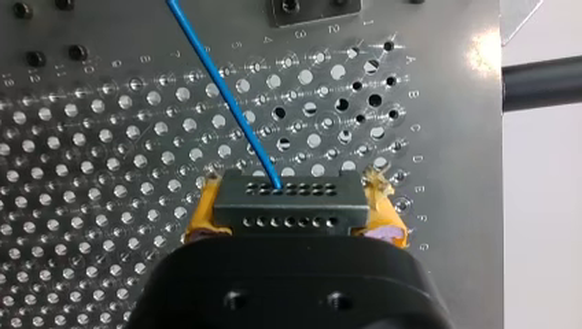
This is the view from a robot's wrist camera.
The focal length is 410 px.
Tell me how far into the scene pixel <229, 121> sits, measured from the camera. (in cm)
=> around 29.2 cm
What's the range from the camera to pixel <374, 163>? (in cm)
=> around 28.7 cm
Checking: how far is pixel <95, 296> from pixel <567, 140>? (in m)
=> around 0.386 m
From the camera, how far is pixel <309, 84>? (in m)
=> around 0.277 m
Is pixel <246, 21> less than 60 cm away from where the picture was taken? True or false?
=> true
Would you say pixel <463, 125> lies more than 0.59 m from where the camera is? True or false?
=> false
